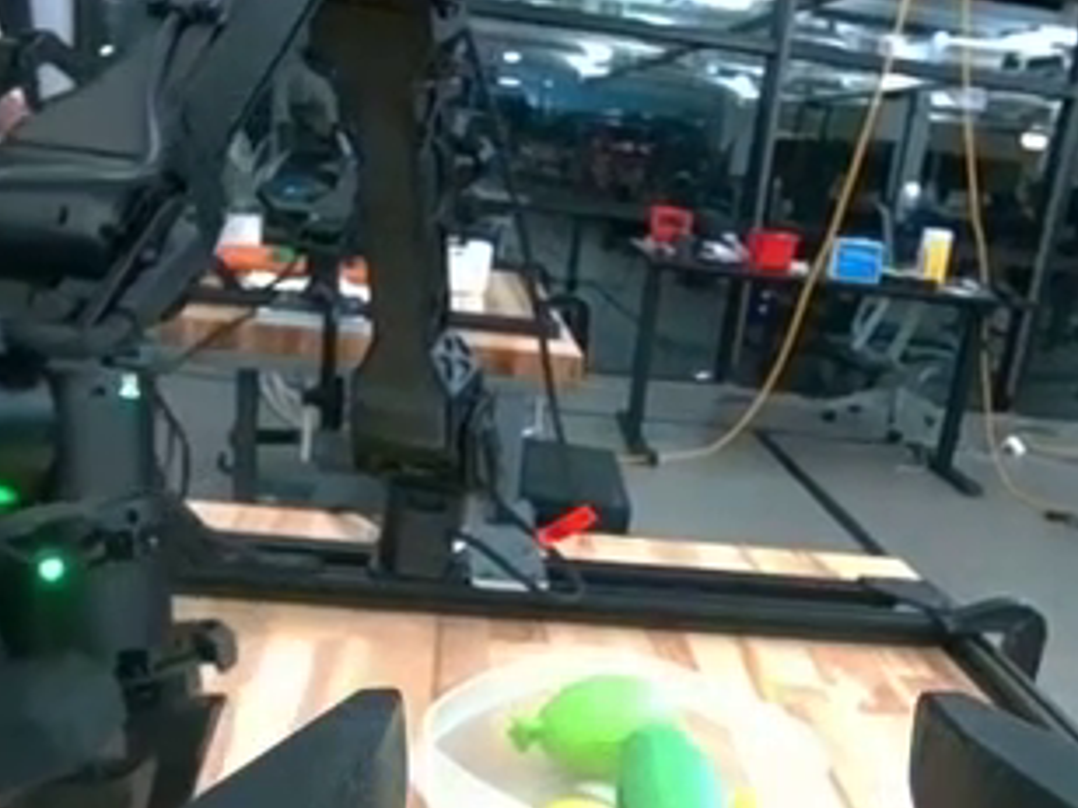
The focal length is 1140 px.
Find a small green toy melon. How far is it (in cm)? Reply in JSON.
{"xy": [600, 708], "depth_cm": 53.4}
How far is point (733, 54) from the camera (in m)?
4.34
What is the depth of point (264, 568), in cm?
72.8
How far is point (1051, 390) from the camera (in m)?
4.81
